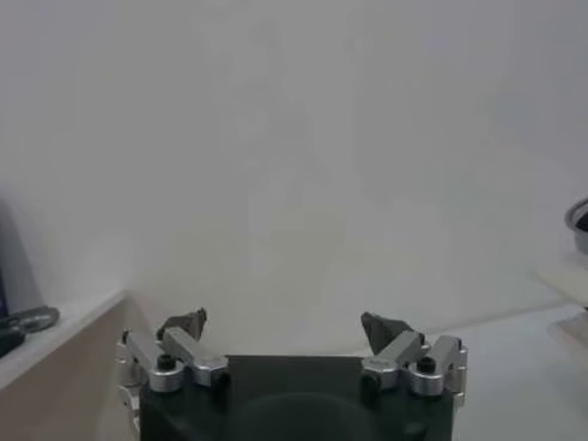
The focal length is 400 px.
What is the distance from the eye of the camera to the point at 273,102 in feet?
2.043

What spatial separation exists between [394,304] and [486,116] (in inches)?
12.67

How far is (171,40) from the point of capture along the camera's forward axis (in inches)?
24.29

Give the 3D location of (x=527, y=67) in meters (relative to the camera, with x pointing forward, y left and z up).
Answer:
(0.595, -0.337, 0.221)

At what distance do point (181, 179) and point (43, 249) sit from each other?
298 millimetres

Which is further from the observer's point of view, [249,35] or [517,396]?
[249,35]

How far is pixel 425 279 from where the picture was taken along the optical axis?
651mm

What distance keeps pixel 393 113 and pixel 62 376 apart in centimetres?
77.1

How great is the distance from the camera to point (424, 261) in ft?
2.124

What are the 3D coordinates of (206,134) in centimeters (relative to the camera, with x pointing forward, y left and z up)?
(63.6, 14.3, 13.9)

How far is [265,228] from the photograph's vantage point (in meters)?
0.655

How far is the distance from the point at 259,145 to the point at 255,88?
89mm

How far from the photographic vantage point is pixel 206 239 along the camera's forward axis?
26.16 inches

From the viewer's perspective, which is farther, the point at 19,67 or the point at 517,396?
the point at 19,67

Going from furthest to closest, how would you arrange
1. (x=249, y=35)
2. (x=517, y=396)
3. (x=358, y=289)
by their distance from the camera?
1. (x=358, y=289)
2. (x=249, y=35)
3. (x=517, y=396)

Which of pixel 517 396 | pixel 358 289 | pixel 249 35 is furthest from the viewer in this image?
pixel 358 289

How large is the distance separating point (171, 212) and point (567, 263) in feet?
1.778

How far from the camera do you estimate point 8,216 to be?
0.682m

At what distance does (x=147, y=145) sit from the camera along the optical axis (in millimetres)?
645

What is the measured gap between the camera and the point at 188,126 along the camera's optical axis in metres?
0.636

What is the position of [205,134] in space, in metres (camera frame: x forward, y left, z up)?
(0.637, 0.145, 0.139)

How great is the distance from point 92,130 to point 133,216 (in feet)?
0.523
